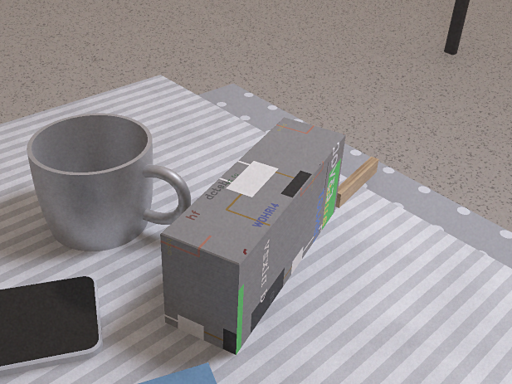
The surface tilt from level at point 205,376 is 0°.
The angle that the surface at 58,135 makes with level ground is 89°.
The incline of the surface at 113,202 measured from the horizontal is 88°.
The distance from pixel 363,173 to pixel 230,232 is 0.223m.
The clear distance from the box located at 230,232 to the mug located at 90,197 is 0.030m.
